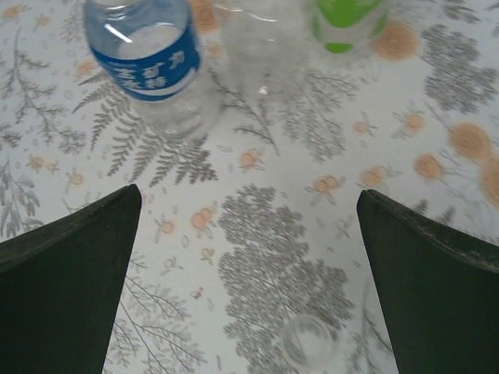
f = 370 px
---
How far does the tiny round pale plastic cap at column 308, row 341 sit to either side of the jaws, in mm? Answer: 38 millimetres right.
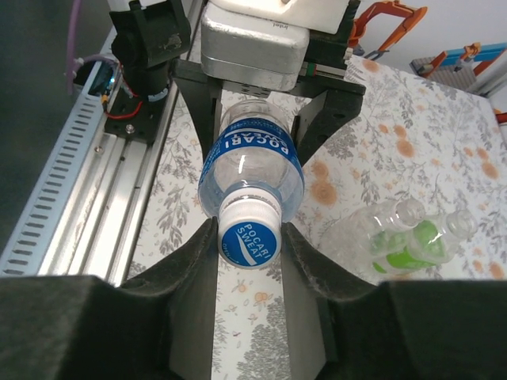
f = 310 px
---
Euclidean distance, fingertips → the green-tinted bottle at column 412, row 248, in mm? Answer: Approx. 293 millimetres.
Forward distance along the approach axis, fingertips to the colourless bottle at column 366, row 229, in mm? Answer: Approx. 113 millimetres.
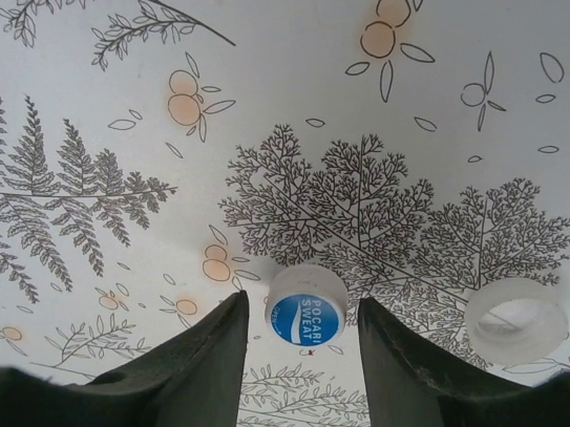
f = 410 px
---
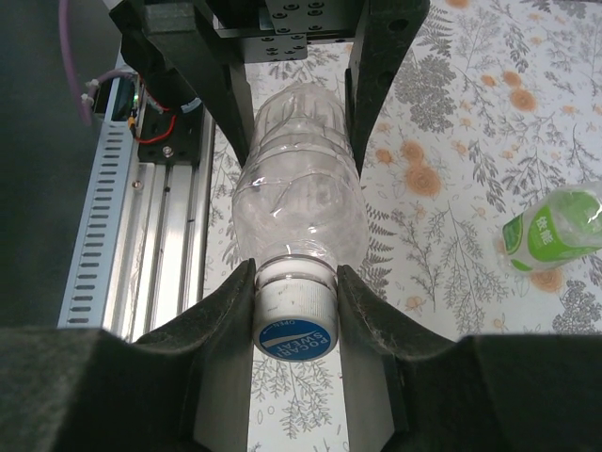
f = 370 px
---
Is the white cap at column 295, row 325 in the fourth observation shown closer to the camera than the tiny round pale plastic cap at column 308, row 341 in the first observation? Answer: Yes.
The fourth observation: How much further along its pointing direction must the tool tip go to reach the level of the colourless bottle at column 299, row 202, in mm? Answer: Approx. 30 millimetres.
